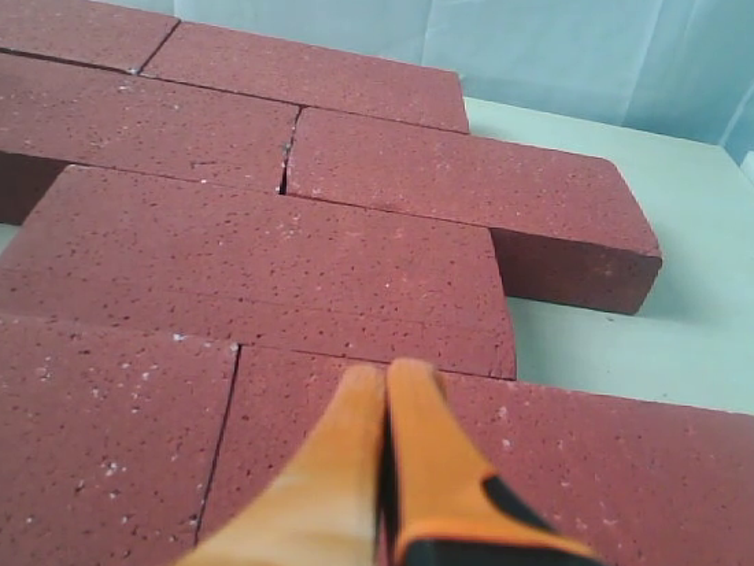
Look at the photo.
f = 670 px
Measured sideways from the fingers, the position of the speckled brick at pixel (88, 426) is 11 cm left.
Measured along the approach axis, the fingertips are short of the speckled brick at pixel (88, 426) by 10 cm.
